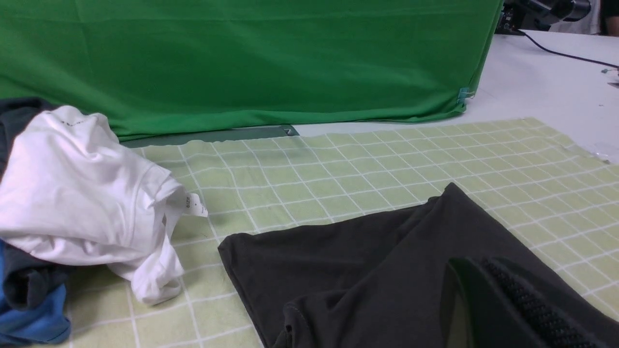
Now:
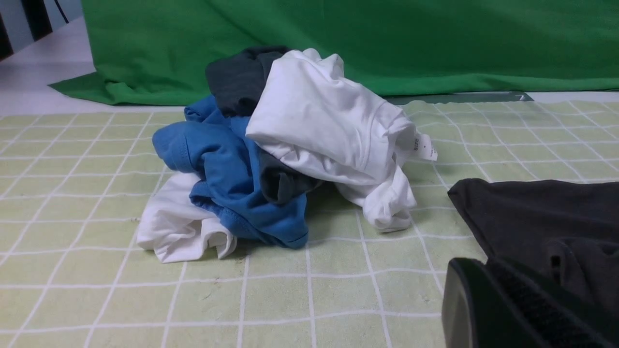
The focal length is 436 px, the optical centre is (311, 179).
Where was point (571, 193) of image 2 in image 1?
[318, 235]
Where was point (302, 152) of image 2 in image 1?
[57, 241]
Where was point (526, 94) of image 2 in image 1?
[293, 127]
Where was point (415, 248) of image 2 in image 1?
[184, 317]
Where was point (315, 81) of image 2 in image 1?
[69, 156]
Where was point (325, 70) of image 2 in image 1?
[81, 142]
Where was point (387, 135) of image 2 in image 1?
[153, 205]
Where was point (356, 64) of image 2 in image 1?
[133, 102]
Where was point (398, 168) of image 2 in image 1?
[166, 237]
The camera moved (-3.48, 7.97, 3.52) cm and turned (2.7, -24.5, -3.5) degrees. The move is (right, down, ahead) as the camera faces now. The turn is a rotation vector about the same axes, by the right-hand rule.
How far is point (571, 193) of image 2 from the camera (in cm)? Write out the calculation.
In image 1: (318, 235)
Lens distortion: small
Corrected for the turn = (318, 235) rotated by (-2.7, 24.5, 3.5) degrees = (514, 270)
Shift in y = 270 - 193 = 77 px
Pixels from centre = 270 - 179 = 91 px
Depth = (focal length × move down - pixels from centre × move ahead) / shift = (436 × 7.97 - 91 × 3.52) / 77 = (3474.92 - 320.32) / 77 = 3154.6 / 77 = 41.0 cm
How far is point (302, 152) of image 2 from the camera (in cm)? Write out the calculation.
In image 1: (57, 241)
Lens distortion: small
Corrected for the turn = (57, 241) rotated by (-2.7, 24.5, 3.5) degrees = (263, 244)
Shift in y = 244 - 152 = 92 px
Pixels from centre = 244 - 179 = 65 px
Depth = (focal length × move down - pixels from centre × move ahead) / shift = (436 × 7.97 - 65 × 3.52) / 92 = (3474.92 - 228.8) / 92 = 3246.12 / 92 = 35.3 cm
